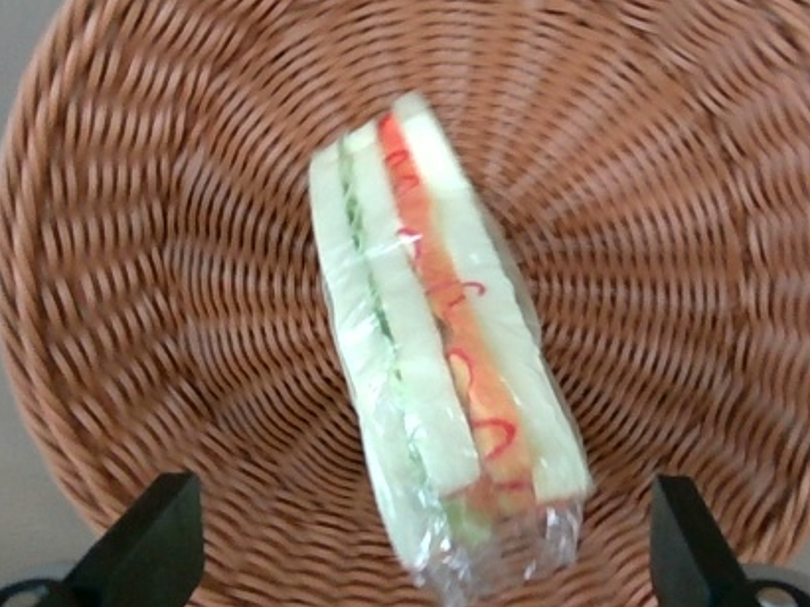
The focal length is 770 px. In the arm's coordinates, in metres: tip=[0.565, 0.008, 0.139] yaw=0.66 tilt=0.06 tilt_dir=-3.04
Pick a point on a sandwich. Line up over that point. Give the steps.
Sandwich: at (433, 352)
Where the gripper would land: (439, 463)
Offset right in the image: about -0.002 m
Offset up in the image: about 0.024 m
Image right, in the arm's axes = (cos(yaw), sin(yaw)) = (cos(0.66), sin(0.66)) = (0.790, 0.613)
Image up, in the arm's axes = (-sin(yaw), cos(yaw)) = (-0.613, 0.790)
Move = offset right * image right + offset up * image up = -0.002 * (0.790, 0.613) + 0.024 * (-0.613, 0.790) = (-0.016, 0.018) m
New position = tip + move = (0.565, 0.008) + (-0.016, 0.018) = (0.549, 0.026) m
Length of the move = sqrt((-0.016)^2 + 0.018^2) = 0.024 m
Lined up already (within 0.02 m)? 0.024 >= 0.02, so no
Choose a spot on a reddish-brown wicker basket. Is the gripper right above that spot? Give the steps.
Reddish-brown wicker basket: at (700, 151)
Where the gripper would land: (439, 463)
Offset right in the image: about 0.085 m
Offset up in the image: about 0.068 m
Image right, in the arm's axes = (cos(yaw), sin(yaw)) = (cos(0.66), sin(0.66)) = (0.790, 0.613)
Image up, in the arm's axes = (-sin(yaw), cos(yaw)) = (-0.613, 0.790)
Move = offset right * image right + offset up * image up = 0.085 * (0.790, 0.613) + 0.068 * (-0.613, 0.790) = (0.025, 0.106) m
New position = tip + move = (0.565, 0.008) + (0.025, 0.106) = (0.590, 0.114) m
Length of the move = sqrt(0.025^2 + 0.106^2) = 0.109 m
Lined up (within 0.02 m)? 0.109 >= 0.02, so no
